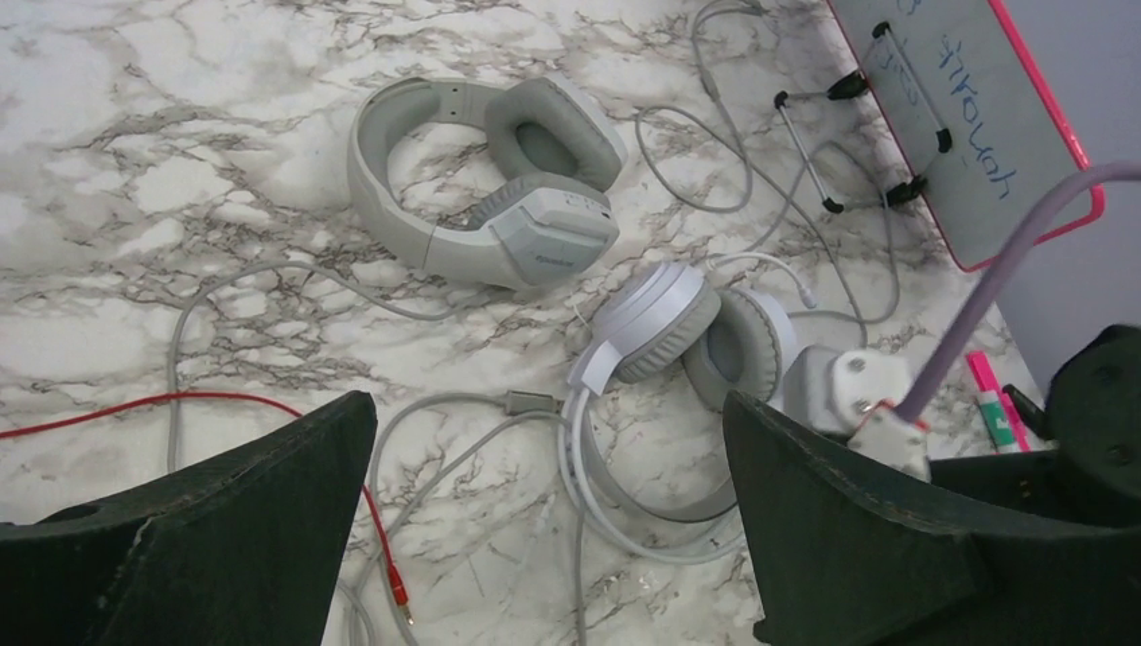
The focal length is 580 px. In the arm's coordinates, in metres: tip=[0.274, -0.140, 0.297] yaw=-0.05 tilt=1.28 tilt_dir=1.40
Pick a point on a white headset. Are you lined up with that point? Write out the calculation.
White headset: at (672, 319)
Where the gripper would land, going straight down: (402, 505)
Gap right in the image ≈ 0.158 m
Gap up in the image ≈ 0.123 m
Image right, in the arm's axes = (cos(yaw), sin(yaw)) = (cos(-0.05), sin(-0.05)) = (0.999, -0.050)
Image up, in the arm's axes = (-sin(yaw), cos(yaw)) = (0.050, 0.999)
Move = gap right × image right + gap up × image up = 0.158 × (0.999, -0.050) + 0.123 × (0.050, 0.999) = (0.164, 0.115) m
New position = tip + move = (0.274, -0.140) + (0.164, 0.115) = (0.438, -0.025) m
Distance to move = √(0.164² + 0.115²) = 0.200 m
Lined up (within 0.02 m)? 0.200 ≥ 0.02, so no
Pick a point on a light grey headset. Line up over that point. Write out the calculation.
Light grey headset: at (540, 232)
Where the gripper would land, going straight down: (402, 505)
Gap right in the image ≈ 0.061 m
Gap up in the image ≈ 0.173 m
Image right, in the arm's axes = (cos(yaw), sin(yaw)) = (cos(-0.05), sin(-0.05)) = (0.999, -0.050)
Image up, in the arm's axes = (-sin(yaw), cos(yaw)) = (0.050, 0.999)
Move = gap right × image right + gap up × image up = 0.061 × (0.999, -0.050) + 0.173 × (0.050, 0.999) = (0.070, 0.170) m
New position = tip + move = (0.274, -0.140) + (0.070, 0.170) = (0.344, 0.030) m
Distance to move = √(0.070² + 0.170²) = 0.184 m
Lined up before moving (within 0.02 m)? 0.184 ≥ 0.02, so no
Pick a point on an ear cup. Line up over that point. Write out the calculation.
Ear cup: at (544, 137)
Where the gripper would land, going straight down: (402, 505)
Gap right in the image ≈ 0.069 m
Gap up in the image ≈ 0.274 m
Image right, in the arm's axes = (cos(yaw), sin(yaw)) = (cos(-0.05), sin(-0.05)) = (0.999, -0.050)
Image up, in the arm's axes = (-sin(yaw), cos(yaw)) = (0.050, 0.999)
Move = gap right × image right + gap up × image up = 0.069 × (0.999, -0.050) + 0.274 × (0.050, 0.999) = (0.083, 0.270) m
New position = tip + move = (0.274, -0.140) + (0.083, 0.270) = (0.357, 0.130) m
Distance to move = √(0.083² + 0.270²) = 0.282 m
Lined up before moving (within 0.02 m)? 0.282 ≥ 0.02, so no
